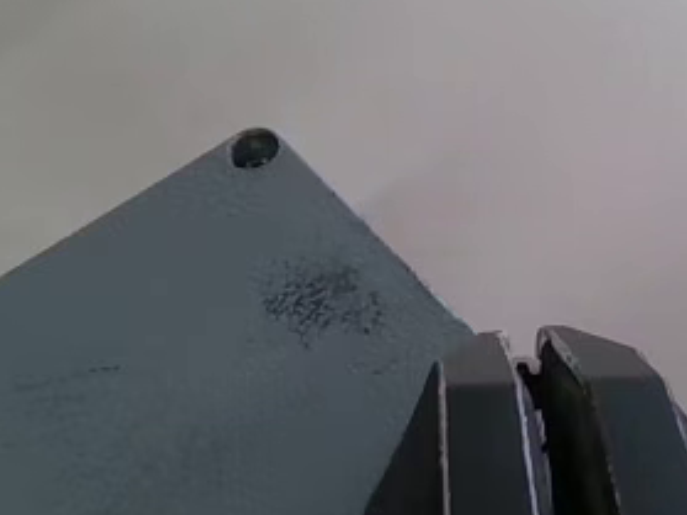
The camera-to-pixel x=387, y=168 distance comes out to 21.5 cm.
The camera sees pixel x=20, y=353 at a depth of 12.9 cm.
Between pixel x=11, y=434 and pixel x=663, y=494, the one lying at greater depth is pixel x=11, y=434.
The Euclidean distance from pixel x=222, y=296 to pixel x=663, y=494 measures 7.5 cm.
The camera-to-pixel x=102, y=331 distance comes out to 12.9 cm.
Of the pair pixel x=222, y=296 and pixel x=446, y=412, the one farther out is pixel x=222, y=296.
